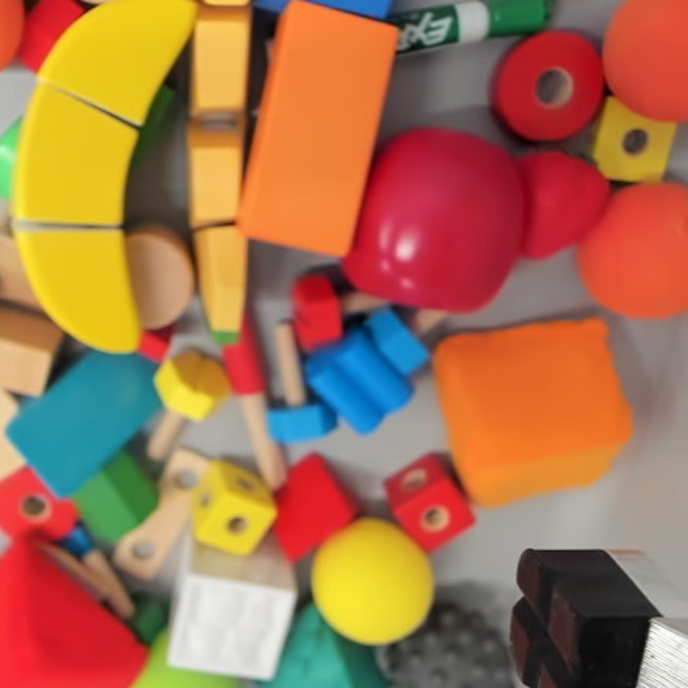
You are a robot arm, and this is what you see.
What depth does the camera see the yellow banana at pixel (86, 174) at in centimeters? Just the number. 30.2
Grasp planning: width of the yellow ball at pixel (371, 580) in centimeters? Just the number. 6.2
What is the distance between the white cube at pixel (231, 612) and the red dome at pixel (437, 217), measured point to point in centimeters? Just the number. 21.6
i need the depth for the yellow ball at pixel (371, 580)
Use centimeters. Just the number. 38.3
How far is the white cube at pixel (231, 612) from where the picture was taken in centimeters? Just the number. 39.2
